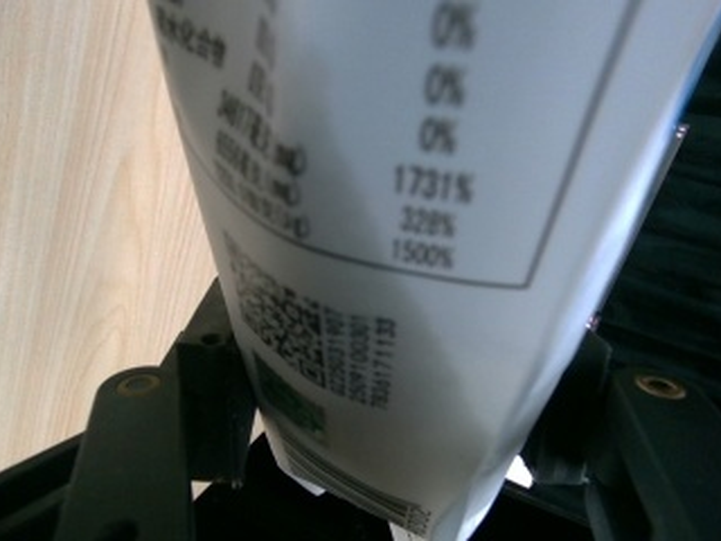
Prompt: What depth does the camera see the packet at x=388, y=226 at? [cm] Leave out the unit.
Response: 4.9

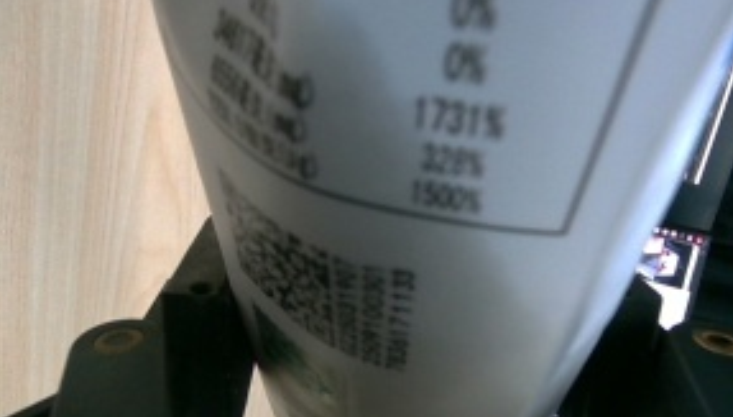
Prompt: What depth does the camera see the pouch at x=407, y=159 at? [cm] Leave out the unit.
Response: 4.8

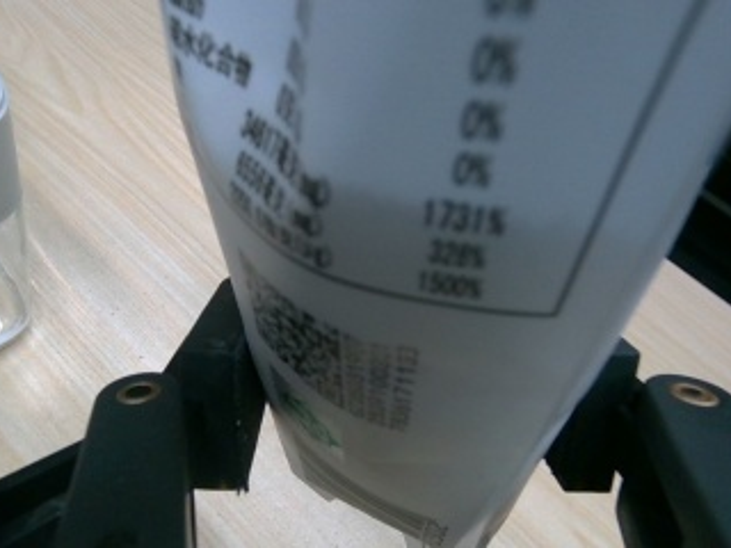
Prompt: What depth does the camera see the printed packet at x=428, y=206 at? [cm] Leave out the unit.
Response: 4.3

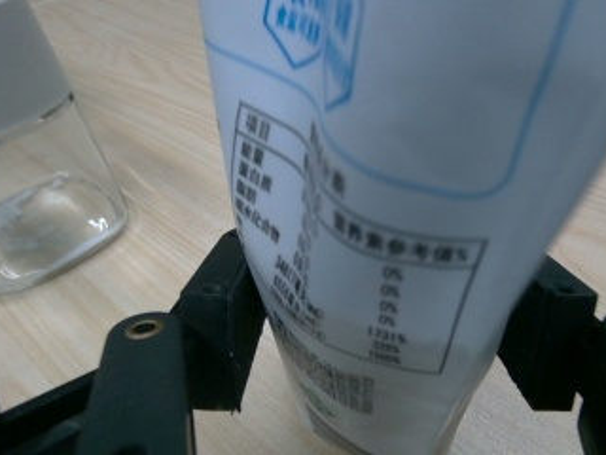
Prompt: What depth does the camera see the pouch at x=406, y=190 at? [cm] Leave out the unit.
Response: 4.3

